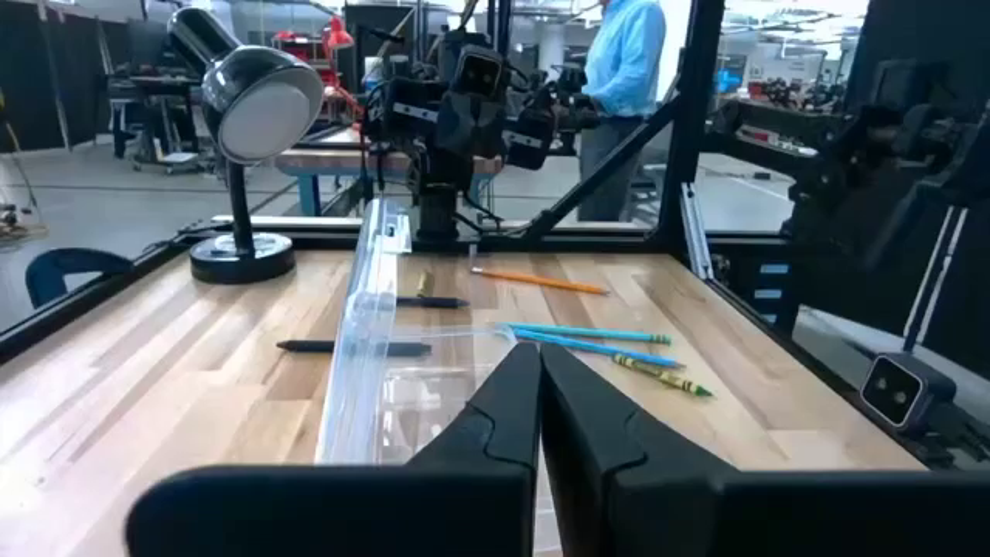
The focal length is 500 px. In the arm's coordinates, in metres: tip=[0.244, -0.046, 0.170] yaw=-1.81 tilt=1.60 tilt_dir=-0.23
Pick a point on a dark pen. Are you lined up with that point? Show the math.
Dark pen: pixel (314, 347)
Going straight down, the gripper lands: below the picture
Offset right in the picture ≈ -0.180 m
Offset up in the picture ≈ 0.330 m
Picture right, in the arm's axes = (cos(yaw), sin(yaw)) = (cos(-1.81), sin(-1.81)) = (-0.237, -0.972)
Picture up, in the arm's axes = (-sin(yaw), cos(yaw)) = (0.972, -0.237)
Move = offset right · picture right + offset up · picture up = -0.180 · (-0.237, -0.972) + 0.330 · (0.972, -0.237) = (0.363, 0.097) m
Goal = tip + move = (0.244, -0.046) + (0.363, 0.097) = (0.607, 0.051) m
Length of the move = √(0.363² + 0.097²) = 0.376 m
Lined up (within 0.02 m)? 0.376 ≥ 0.02, so no
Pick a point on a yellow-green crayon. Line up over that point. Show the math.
Yellow-green crayon: pixel (669, 378)
Going straight down, the gripper lands: below the picture
Offset right in the picture ≈ 0.145 m
Offset up in the picture ≈ 0.298 m
Picture right, in the arm's axes = (cos(yaw), sin(yaw)) = (cos(-1.81), sin(-1.81)) = (-0.237, -0.972)
Picture up, in the arm's axes = (-sin(yaw), cos(yaw)) = (0.972, -0.237)
Move = offset right · picture right + offset up · picture up = 0.145 · (-0.237, -0.972) + 0.298 · (0.972, -0.237) = (0.255, -0.212) m
Goal = tip + move = (0.244, -0.046) + (0.255, -0.212) = (0.499, -0.258) m
Length of the move = √(0.255² + (-0.212)²) = 0.332 m
Already lined up (within 0.02 m)? 0.332 ≥ 0.02, so no
